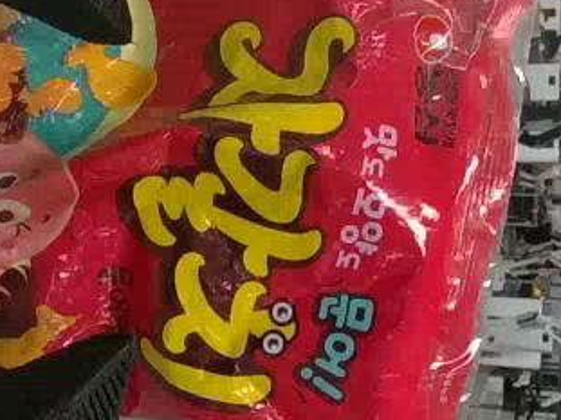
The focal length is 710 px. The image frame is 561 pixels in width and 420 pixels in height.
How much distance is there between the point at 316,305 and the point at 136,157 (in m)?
0.064

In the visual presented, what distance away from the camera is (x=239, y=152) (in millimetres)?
195

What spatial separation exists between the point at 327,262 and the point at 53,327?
7.7 centimetres

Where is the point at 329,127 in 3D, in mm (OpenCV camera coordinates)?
(13, -23, 193)

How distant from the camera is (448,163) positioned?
0.201 m

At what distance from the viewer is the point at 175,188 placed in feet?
0.665

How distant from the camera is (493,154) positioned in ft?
0.683

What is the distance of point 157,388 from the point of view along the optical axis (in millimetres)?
220

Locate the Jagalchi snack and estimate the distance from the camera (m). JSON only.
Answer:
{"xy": [287, 210], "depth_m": 0.198}

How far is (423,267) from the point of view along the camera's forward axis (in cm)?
20.1

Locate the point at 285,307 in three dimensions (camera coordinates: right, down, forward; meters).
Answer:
(0.002, 0.028, 0.205)

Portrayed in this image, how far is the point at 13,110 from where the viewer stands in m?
0.209

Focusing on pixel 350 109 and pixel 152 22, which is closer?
pixel 350 109

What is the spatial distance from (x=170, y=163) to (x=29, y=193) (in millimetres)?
38

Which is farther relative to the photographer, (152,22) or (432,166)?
(152,22)

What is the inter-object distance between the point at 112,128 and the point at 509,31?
123mm

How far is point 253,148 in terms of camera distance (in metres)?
0.193
